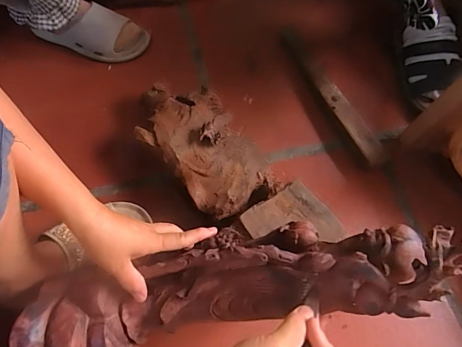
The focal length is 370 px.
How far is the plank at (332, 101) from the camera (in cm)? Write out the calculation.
Endpoints: (284, 29), (382, 163)
Physical span ~ 30.9 cm
Span in the image = sqrt((382 - 284)**2 + (163 - 29)**2) = 166 px
Depth = focal length * physical span / span in the image = 370 * 30.9 / 166 = 68.9 cm
